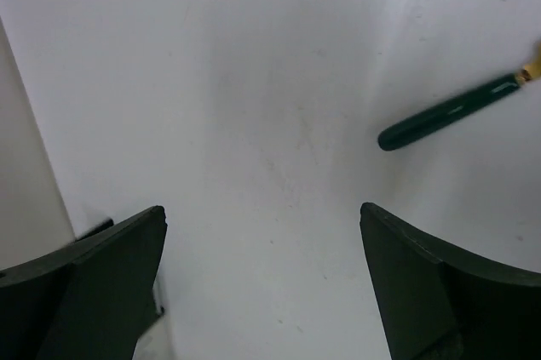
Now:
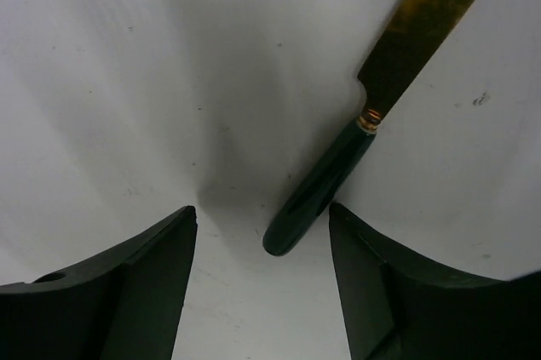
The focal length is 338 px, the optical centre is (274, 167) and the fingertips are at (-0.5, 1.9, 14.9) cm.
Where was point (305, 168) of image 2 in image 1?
[454, 93]
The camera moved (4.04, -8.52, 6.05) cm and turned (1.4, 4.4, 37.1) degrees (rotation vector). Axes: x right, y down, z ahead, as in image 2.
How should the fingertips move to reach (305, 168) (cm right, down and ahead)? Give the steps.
Same point in image 1: (454, 93)
Lens distortion: small
With the camera's turn undone = (454, 93) rotated by (-1.4, -4.4, -37.1) degrees = (348, 21)
Disparity in y = 21 - 168 = -147 px
Pixels from centre = 21 - 167 = -146 px
Depth = (focal length * move down - pixels from centre * move ahead) / disparity = (338 * (-8.52) - (-146) * 6.05) / (-147) = (-2879.76 - (-883.3)) / (-147) = -1996.46 / (-147) = 13.6 cm
Right of the camera = (x - centre x) * depth / focal length = (305 - 274) * 13.6 / 338 = 1.2 cm
Down from the camera = (y - centre y) * depth / focal length = (168 - 167) * 13.6 / 338 = 0.0 cm
From the fingertips = (right, down, depth) - fingertips = (1.2, 0.0, 13.6) - (-0.5, 1.9, 14.9) = (1.7, -1.9, -1.3) cm
Would the fingertips close on that exact spot? no
